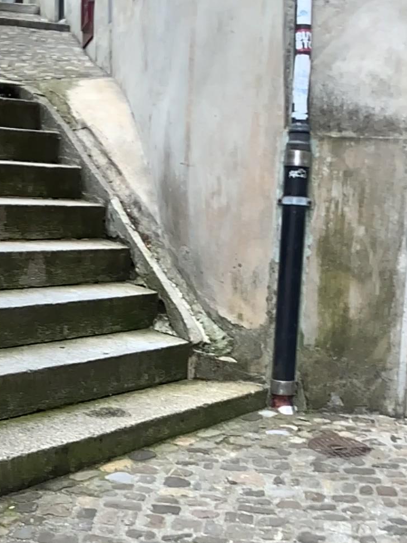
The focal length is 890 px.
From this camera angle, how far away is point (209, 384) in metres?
3.99

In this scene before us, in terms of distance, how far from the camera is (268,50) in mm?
4110

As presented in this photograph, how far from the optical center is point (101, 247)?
4.60m

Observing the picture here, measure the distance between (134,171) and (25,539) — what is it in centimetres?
269

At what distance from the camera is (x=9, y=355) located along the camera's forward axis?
3587 millimetres

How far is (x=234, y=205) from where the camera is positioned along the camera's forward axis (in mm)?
4180

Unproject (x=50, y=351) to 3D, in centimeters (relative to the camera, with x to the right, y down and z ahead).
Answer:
(-63, 33, 372)

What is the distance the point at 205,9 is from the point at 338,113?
0.81 metres

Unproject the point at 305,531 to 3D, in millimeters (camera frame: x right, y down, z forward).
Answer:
(333, 849, 2830)

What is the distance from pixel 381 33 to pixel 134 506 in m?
2.40

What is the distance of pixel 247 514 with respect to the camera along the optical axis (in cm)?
294

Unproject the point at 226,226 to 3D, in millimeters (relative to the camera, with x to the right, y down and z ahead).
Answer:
(108, -210, 4208)

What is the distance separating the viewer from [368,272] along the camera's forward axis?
4.05 metres

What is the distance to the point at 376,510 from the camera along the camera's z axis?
3.01m

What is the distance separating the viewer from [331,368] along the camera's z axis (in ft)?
13.4
